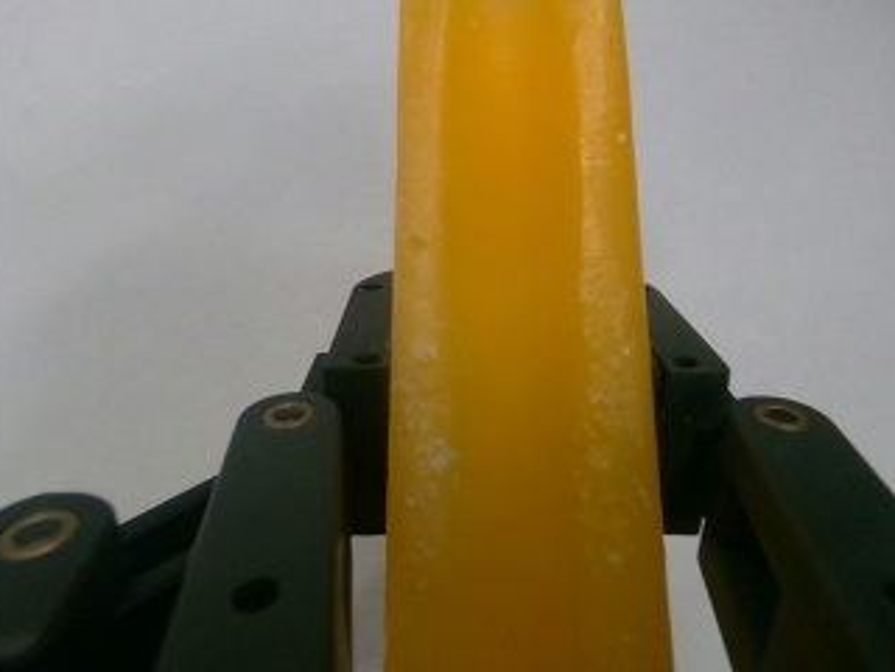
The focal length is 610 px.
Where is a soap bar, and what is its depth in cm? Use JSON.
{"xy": [524, 522], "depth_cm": 6.9}
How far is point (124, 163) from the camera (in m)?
0.177
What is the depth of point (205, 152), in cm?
18.2
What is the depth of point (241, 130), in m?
0.186
